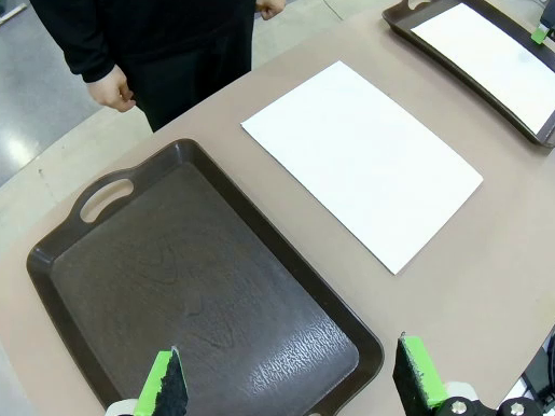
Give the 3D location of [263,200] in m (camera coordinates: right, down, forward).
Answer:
(-0.018, -0.009, 0.504)

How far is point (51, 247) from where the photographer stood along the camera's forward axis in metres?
0.460

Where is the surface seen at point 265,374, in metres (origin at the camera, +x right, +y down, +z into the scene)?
(-0.012, 0.185, 0.407)

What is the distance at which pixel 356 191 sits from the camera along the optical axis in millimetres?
510

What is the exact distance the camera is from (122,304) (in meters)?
0.440

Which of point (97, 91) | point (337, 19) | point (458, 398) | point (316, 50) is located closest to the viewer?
point (458, 398)

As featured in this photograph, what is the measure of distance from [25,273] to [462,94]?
738 mm

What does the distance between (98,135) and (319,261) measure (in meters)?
1.549

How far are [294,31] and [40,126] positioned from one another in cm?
142.8

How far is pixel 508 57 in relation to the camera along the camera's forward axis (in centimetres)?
63.7

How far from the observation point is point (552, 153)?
1.799 ft

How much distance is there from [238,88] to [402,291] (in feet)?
1.257

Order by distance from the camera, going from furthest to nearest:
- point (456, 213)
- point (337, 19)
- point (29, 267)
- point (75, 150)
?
point (337, 19)
point (75, 150)
point (456, 213)
point (29, 267)

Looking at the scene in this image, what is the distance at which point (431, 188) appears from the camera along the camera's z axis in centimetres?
51.3

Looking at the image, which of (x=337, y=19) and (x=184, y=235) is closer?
(x=184, y=235)

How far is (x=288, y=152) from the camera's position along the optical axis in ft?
1.760

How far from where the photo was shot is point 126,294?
17.53 inches

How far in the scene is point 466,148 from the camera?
54.4 centimetres

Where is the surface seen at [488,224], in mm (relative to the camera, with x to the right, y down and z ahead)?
(296, 20, 490)

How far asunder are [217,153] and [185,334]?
249 mm

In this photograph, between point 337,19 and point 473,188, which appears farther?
point 337,19

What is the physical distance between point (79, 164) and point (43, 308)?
134.0 centimetres

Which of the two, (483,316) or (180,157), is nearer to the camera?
(483,316)
